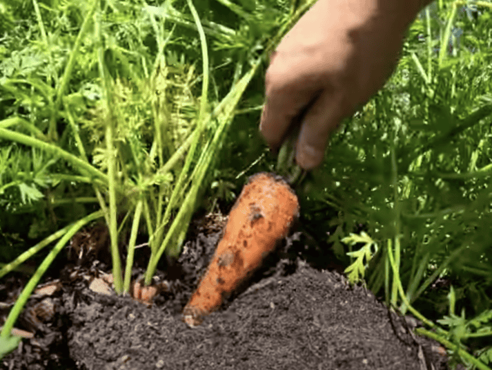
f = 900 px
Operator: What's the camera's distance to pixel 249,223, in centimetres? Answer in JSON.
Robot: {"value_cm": 70.4}
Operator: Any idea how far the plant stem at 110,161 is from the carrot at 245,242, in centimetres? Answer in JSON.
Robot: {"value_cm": 12.4}
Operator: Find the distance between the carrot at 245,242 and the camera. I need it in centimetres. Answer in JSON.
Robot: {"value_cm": 70.3}
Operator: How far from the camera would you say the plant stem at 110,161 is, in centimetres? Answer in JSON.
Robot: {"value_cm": 67.3}
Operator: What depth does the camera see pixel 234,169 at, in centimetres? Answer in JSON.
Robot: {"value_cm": 76.9}
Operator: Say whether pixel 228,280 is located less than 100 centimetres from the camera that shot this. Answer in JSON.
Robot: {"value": true}
